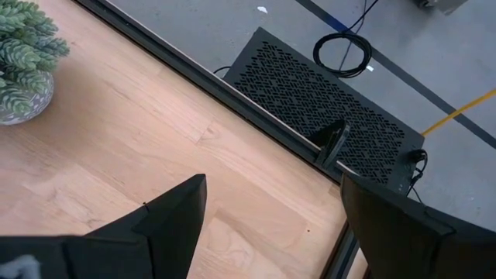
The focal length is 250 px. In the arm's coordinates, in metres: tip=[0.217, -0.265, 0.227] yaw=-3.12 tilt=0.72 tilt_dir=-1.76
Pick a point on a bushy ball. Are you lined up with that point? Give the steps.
Bushy ball: pixel (22, 57)
Going straight down, the gripper lands at: (227, 214)
Offset right in the picture ≈ -0.187 m
Offset up in the picture ≈ 0.115 m
Picture right, in the arm's axes = (cos(yaw), sin(yaw)) = (cos(-3.12), sin(-3.12)) = (-1.000, -0.022)
Picture up, in the arm's axes = (-sin(yaw), cos(yaw)) = (0.022, -1.000)
Move = offset right × picture right + offset up × picture up = -0.187 × (-1.000, -0.022) + 0.115 × (0.022, -1.000) = (0.190, -0.111) m
Goal = tip + move = (0.217, -0.265) + (0.190, -0.111) = (0.407, -0.376) m
Length of the move = √(0.190² + (-0.111)²) = 0.220 m
Lined up (within 0.02 m)? 0.220 ≥ 0.02, so no
